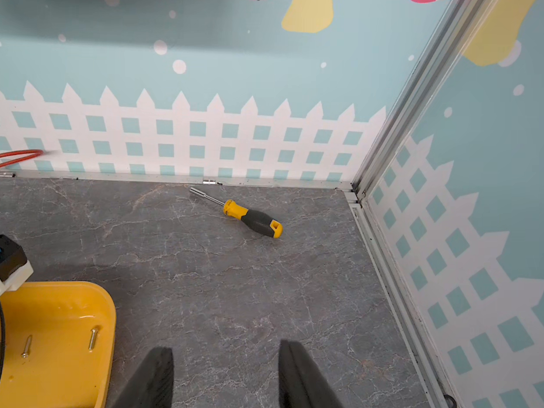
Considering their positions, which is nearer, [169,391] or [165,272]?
[169,391]

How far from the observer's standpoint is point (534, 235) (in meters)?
0.390

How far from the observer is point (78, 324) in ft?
1.168

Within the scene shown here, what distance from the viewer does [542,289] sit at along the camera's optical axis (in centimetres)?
38.2

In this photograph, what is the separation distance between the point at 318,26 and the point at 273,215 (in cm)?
29.8

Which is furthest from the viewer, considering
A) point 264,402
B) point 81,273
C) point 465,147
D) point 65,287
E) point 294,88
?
point 294,88

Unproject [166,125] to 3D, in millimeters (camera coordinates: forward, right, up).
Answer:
(526, -201, 138)

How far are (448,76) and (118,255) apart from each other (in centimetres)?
58.6

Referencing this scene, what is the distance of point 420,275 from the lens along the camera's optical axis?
55.9 centimetres

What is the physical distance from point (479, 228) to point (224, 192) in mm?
398

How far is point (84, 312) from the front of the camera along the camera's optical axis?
36.0 centimetres

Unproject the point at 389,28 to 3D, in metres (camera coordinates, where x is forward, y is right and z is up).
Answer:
(0.478, 0.174, 0.251)

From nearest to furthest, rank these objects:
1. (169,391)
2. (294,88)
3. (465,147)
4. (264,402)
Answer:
(169,391) → (264,402) → (465,147) → (294,88)

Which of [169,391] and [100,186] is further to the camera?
[100,186]

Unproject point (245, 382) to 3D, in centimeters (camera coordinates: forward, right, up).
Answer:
(37.3, -3.7, -21.1)

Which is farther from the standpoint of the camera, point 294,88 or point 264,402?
point 294,88

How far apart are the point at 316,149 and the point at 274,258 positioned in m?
0.245

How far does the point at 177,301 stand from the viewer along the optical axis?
413 mm

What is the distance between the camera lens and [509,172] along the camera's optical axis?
0.419 meters

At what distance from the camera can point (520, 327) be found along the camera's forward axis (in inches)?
15.90

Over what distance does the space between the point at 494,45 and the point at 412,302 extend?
38.4 cm

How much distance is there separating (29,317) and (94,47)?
0.375 m

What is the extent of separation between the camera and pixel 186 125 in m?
0.534
